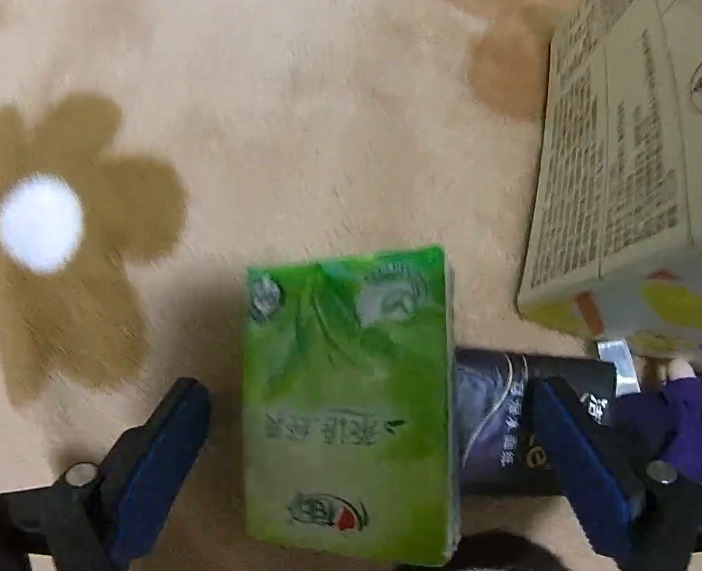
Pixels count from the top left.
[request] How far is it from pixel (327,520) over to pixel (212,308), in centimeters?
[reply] 7.3 cm
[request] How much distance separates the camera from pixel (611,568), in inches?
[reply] 5.0 in
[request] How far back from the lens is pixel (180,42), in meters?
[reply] 0.151 m
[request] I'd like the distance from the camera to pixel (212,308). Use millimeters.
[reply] 131 mm
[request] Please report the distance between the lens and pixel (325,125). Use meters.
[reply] 0.149 m
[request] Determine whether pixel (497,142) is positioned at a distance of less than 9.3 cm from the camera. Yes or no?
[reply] No
